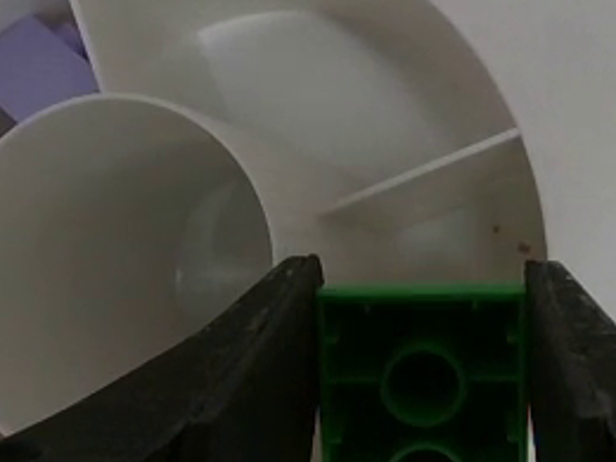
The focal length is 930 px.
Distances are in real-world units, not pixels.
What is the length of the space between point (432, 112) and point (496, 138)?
93mm

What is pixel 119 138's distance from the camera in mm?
181

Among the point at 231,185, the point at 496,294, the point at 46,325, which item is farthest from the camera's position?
the point at 231,185

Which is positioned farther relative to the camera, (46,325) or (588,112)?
(588,112)

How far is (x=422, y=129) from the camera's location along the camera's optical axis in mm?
257

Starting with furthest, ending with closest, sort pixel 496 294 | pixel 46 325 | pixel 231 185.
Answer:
1. pixel 231 185
2. pixel 46 325
3. pixel 496 294

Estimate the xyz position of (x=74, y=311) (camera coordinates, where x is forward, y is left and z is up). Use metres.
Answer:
(0.196, 0.046, -0.016)

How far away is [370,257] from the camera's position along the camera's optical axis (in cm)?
21.2

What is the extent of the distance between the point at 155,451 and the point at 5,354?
0.344 ft

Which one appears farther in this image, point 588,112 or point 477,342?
point 588,112

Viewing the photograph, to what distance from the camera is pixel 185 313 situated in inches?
9.94

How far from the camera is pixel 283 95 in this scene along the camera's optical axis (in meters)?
0.268

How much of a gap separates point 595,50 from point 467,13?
0.039 meters

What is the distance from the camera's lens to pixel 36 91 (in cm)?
20.0

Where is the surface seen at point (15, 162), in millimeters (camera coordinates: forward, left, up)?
(169, 50, 12)

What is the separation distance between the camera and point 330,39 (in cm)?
26.2

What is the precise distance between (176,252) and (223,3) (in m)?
0.066

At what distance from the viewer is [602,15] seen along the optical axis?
0.252 metres

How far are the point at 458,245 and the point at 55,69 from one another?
10.4cm

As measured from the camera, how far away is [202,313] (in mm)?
254

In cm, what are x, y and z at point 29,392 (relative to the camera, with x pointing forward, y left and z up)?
(17.3, 4.8, -2.8)

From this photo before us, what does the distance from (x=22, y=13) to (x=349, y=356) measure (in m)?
0.114
